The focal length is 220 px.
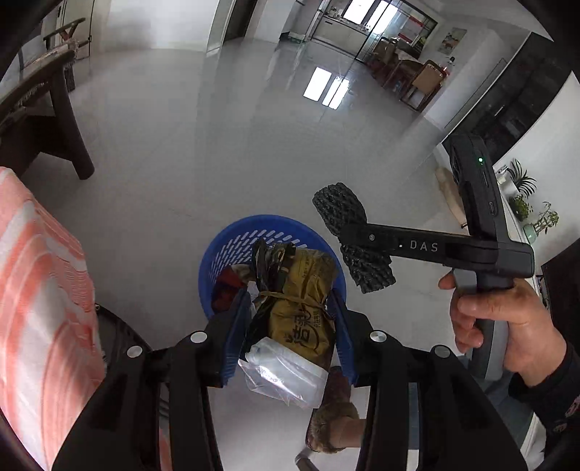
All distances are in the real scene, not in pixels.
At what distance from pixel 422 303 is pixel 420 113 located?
139.62 inches

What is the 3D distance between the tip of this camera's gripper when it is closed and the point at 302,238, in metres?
0.312

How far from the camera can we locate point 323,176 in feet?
3.046

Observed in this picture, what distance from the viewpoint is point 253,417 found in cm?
42.5

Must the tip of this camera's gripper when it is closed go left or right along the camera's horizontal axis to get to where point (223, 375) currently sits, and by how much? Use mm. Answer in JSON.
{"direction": "left", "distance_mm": 22}

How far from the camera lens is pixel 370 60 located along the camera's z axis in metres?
3.036

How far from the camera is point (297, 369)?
8.5cm

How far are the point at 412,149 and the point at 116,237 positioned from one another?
2107mm

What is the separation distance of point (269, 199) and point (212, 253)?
1.487ft

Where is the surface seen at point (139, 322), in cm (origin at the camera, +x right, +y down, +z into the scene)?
(-37.3, 19.7, 43.3)

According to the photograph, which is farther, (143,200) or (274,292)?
(143,200)

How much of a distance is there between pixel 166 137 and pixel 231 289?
0.696 m

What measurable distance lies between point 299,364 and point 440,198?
1.735 meters

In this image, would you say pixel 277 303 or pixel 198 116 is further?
pixel 198 116

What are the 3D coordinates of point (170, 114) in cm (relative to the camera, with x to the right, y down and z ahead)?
(-56.2, -60.8, 81.4)

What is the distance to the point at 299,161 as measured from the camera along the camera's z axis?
0.925m

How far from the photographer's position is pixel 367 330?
0.276 feet

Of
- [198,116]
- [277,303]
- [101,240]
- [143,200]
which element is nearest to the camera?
[277,303]

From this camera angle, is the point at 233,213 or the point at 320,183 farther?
the point at 320,183

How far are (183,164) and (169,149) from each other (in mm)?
113

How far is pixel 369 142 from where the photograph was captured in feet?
4.259

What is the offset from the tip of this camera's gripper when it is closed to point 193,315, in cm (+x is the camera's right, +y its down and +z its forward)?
(-24.0, 14.6, 37.0)

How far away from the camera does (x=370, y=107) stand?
69.67 inches

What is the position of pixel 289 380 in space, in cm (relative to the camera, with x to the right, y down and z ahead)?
(0.0, 6.0, 8.4)

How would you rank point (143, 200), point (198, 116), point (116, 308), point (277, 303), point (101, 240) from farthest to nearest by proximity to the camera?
point (198, 116), point (143, 200), point (101, 240), point (116, 308), point (277, 303)

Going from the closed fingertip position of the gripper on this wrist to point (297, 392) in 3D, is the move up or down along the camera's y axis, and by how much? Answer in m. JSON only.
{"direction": "down", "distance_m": 0.032}

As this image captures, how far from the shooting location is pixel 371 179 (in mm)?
1070
